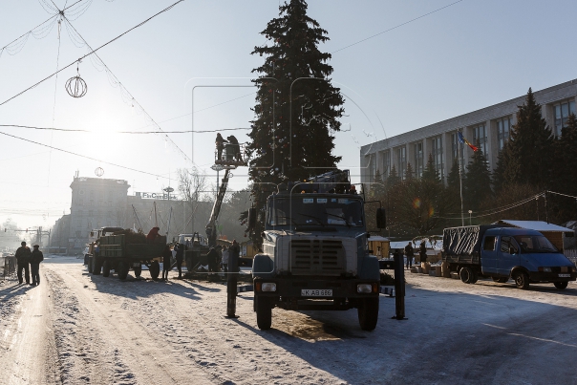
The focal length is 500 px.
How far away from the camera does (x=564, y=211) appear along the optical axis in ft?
170

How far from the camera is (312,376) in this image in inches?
258

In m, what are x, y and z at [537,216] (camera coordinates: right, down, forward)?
(24.43, 2.33, 49.17)

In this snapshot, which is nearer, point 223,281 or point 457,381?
point 457,381

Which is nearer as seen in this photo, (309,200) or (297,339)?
(297,339)

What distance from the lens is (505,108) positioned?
76.9m

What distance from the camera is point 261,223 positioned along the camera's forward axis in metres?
21.6

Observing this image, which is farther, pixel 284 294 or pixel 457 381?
pixel 284 294

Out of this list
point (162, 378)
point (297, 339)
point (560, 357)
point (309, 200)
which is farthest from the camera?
point (309, 200)

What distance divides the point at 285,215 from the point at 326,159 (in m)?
16.4

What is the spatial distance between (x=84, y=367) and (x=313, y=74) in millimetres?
22446

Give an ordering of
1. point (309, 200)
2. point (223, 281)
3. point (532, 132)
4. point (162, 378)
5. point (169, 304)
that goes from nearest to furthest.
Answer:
1. point (162, 378)
2. point (309, 200)
3. point (169, 304)
4. point (223, 281)
5. point (532, 132)

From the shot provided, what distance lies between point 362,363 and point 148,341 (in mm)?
3806

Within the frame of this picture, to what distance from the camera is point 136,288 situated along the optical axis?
19.6 m

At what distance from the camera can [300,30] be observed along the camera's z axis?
27.1 meters

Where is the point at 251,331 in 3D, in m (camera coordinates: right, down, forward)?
(-0.73, 2.75, 9.92)

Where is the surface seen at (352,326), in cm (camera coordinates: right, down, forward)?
(137, 289, 1088)

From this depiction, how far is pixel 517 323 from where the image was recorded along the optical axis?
1107 cm

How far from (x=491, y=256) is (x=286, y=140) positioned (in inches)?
448

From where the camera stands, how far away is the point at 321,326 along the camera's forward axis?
10887 millimetres

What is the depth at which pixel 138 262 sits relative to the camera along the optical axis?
23.6 m

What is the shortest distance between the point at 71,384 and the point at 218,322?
506 centimetres

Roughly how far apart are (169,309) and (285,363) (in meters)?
6.68
